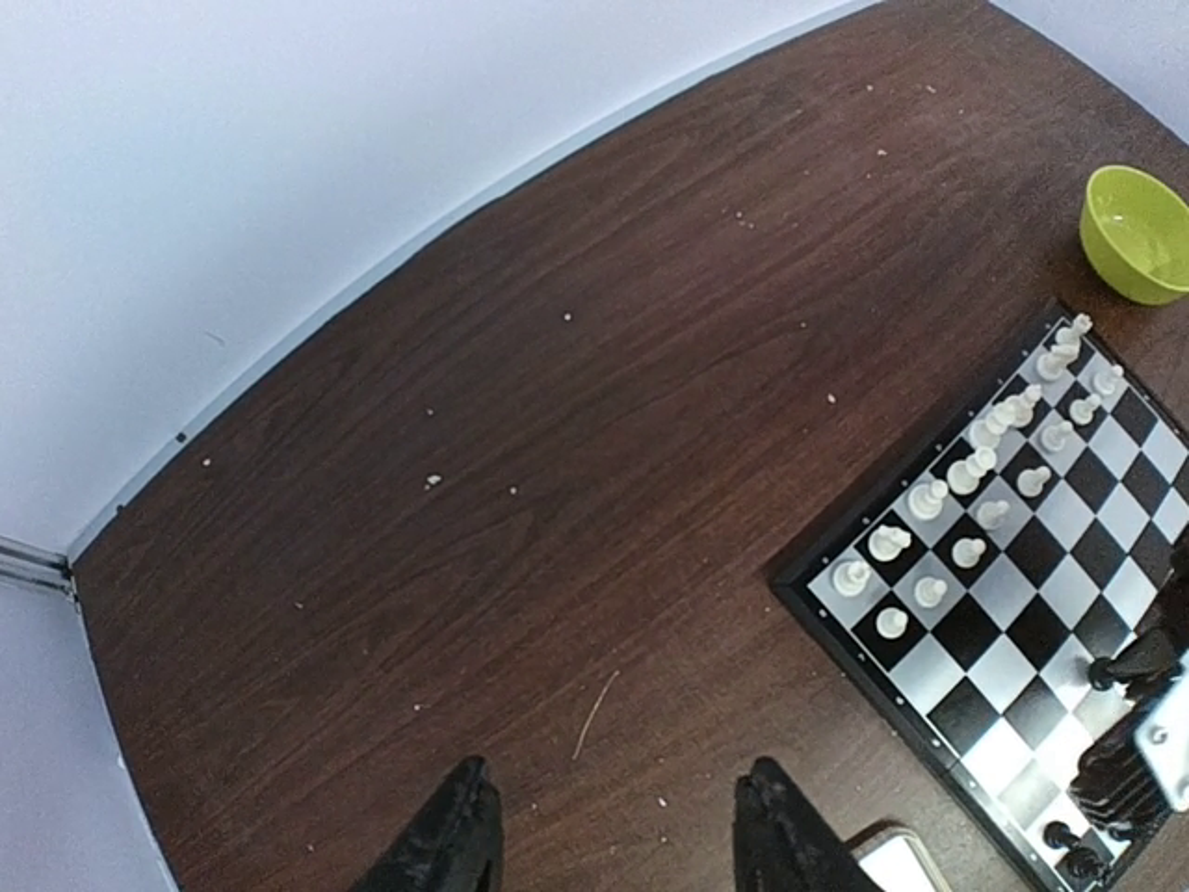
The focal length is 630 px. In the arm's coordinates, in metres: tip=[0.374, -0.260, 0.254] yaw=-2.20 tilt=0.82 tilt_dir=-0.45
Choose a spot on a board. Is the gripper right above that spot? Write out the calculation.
Board: at (979, 686)
Spot straight below the gripper: (698, 726)
Gap right in the picture ≈ 0.154 m
Gap up in the picture ≈ 0.009 m
Picture right, in the arm's axes = (cos(yaw), sin(yaw)) = (cos(-2.20), sin(-2.20)) = (-0.589, -0.808)
Picture up, in the arm's axes = (-sin(yaw), cos(yaw)) = (0.808, -0.589)
Move = gap right × picture right + gap up × picture up = 0.154 × (-0.589, -0.808) + 0.009 × (0.808, -0.589) = (-0.083, -0.130) m
Goal = tip + move = (0.374, -0.260) + (-0.083, -0.130) = (0.291, -0.390) m
Length of the move = √((-0.083)² + (-0.130)²) = 0.154 m
Lined up (within 0.02 m)? 0.154 ≥ 0.02, so no
